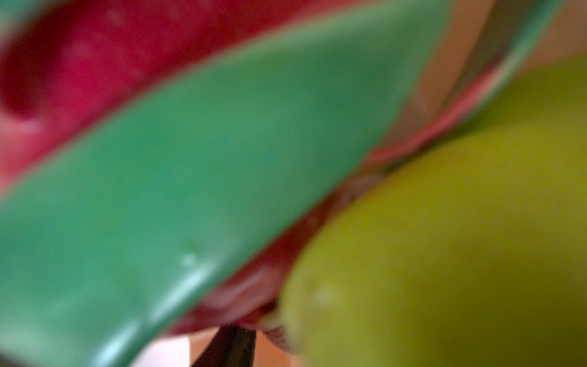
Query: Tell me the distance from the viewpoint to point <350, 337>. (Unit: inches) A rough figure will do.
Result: 3 inches.
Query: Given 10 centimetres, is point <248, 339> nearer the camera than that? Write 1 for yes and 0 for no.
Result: 1
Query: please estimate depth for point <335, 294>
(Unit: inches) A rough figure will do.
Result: I'd estimate 3 inches.
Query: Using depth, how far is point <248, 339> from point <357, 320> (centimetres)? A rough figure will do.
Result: I get 4 centimetres.
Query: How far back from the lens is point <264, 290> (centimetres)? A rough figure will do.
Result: Depth: 8 centimetres.
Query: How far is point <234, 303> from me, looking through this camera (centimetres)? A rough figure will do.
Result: About 8 centimetres.
